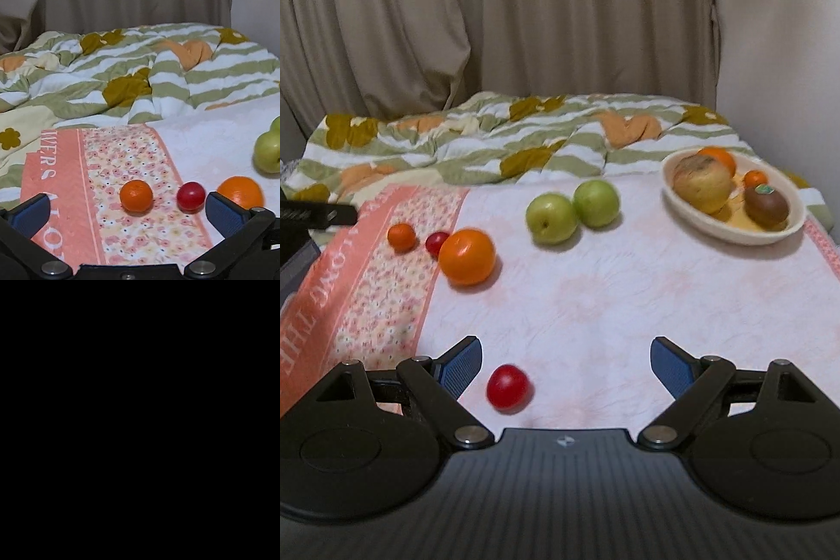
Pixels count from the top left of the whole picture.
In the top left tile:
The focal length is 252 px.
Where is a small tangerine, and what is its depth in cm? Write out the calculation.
Pixel: (136, 195)
Endpoints: (120, 200), (153, 194)
Size in pixels = sqrt((153 - 120)^2 + (200 - 194)^2) = 34 px
True size ≈ 3.7 cm
Distance = focal length * true size / size in pixels = 252 * 3.7 / 34 = 27.4 cm
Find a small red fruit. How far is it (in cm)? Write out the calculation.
Pixel: (191, 195)
Endpoints: (186, 212), (194, 181)
Size in pixels = sqrt((194 - 186)^2 + (212 - 181)^2) = 32 px
True size ≈ 3.5 cm
Distance = focal length * true size / size in pixels = 252 * 3.5 / 32 = 27.6 cm
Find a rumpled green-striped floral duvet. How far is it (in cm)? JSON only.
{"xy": [61, 86], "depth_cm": 81.9}
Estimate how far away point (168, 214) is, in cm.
26.6
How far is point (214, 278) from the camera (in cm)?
5.8
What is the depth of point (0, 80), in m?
0.842
